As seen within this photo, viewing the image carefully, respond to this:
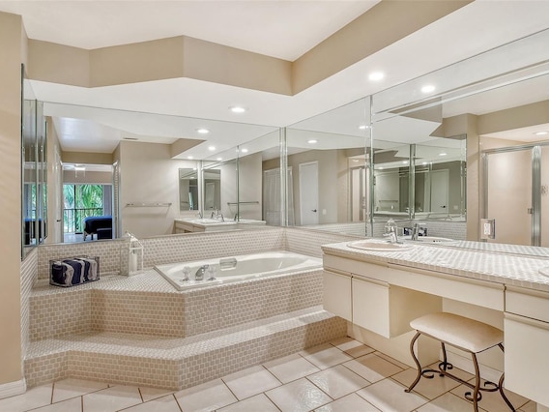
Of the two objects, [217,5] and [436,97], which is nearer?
[217,5]

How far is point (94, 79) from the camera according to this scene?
2.56 meters

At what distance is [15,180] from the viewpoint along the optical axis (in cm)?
210

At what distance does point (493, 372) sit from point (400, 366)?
0.59 m

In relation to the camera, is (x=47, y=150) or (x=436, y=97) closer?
(x=436, y=97)

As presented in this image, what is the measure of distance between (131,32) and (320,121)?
81.8 inches

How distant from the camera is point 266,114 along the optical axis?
3491 mm

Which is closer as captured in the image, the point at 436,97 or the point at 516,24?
the point at 516,24

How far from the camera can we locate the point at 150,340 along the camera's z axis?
2.42 m

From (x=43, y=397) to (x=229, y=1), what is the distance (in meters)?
2.74

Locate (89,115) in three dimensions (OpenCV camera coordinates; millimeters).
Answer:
(-1772, -867, 3139)

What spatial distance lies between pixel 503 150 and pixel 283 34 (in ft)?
5.62

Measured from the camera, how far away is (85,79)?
256 centimetres

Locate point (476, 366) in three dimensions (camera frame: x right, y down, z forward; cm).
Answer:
(110, 87, 172)

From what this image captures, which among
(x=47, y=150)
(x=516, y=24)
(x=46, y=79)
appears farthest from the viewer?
(x=47, y=150)

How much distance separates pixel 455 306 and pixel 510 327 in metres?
0.87

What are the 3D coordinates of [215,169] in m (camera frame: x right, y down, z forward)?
(-0.73, -0.45, 4.01)

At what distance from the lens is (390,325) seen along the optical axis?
2.10 metres

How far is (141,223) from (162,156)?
762 millimetres

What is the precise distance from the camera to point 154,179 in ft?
11.5

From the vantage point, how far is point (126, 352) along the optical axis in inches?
88.3

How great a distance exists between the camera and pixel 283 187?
166 inches

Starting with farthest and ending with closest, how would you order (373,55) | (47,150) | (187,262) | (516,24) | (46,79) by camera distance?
(187,262) → (47,150) → (46,79) → (373,55) → (516,24)
